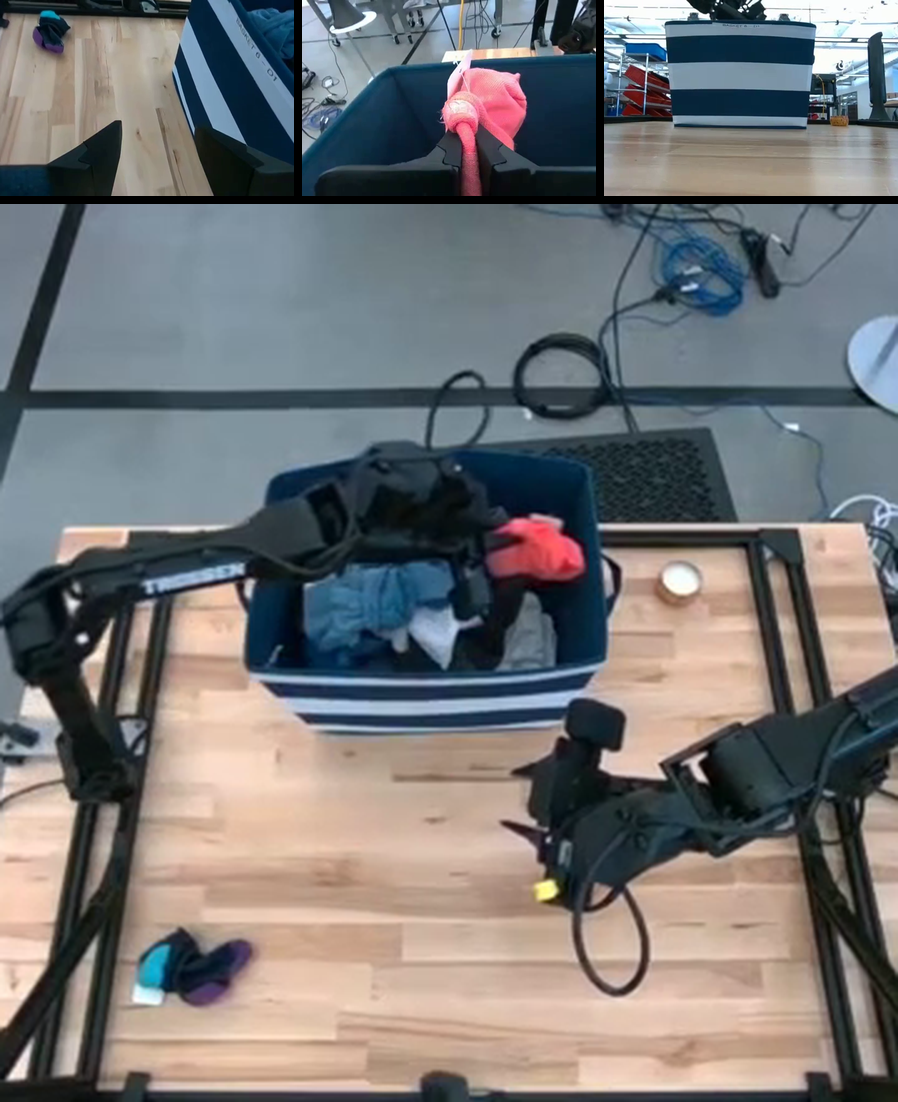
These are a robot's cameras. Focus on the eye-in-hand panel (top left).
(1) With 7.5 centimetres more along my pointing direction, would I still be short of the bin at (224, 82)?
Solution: yes
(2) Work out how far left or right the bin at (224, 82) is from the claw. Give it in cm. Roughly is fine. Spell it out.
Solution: right: eleven centimetres
